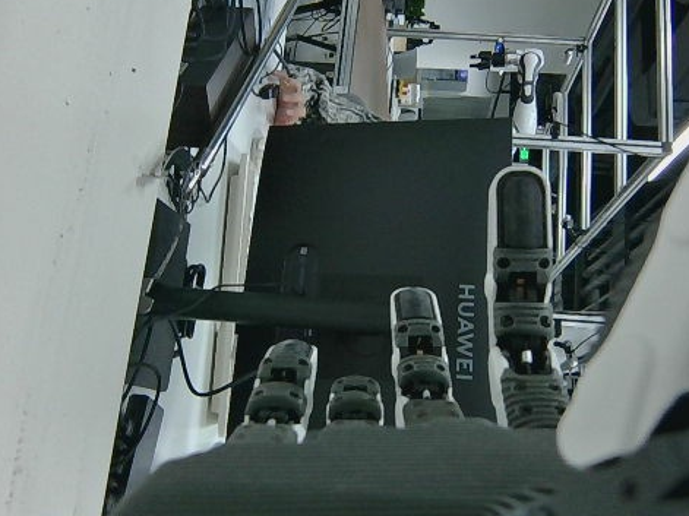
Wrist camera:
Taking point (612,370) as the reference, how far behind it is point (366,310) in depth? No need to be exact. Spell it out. Sixty-two centimetres
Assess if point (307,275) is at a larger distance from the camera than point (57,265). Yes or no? Yes
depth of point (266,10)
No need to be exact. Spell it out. One hundred centimetres
